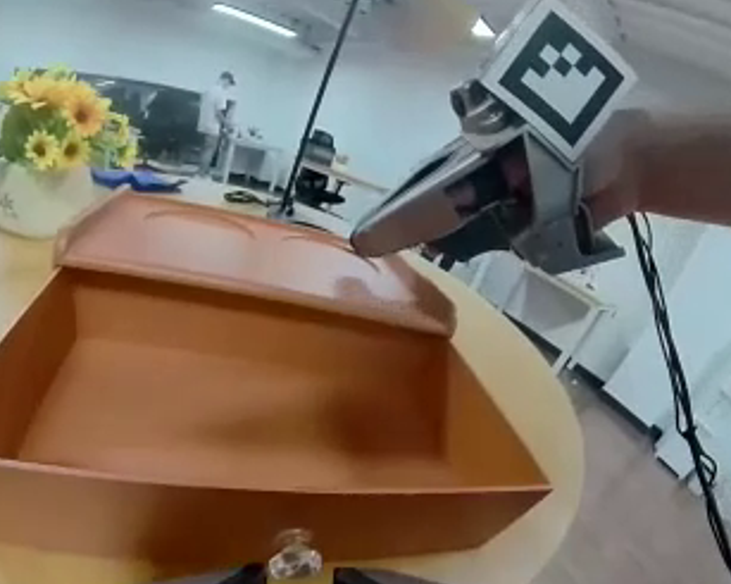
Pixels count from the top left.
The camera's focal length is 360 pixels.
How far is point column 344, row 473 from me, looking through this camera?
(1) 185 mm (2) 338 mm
(1) 185 mm
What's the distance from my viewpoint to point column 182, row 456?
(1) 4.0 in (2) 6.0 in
(2) 6.0 in
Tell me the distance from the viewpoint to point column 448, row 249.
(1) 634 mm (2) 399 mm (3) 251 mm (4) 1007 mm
(3) 251 mm
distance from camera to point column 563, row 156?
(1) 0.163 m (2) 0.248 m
(1) 0.163 m
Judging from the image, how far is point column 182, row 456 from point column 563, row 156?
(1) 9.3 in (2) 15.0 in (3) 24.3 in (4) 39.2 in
(1) 9.3 in
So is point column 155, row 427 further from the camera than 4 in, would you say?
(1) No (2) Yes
(2) Yes
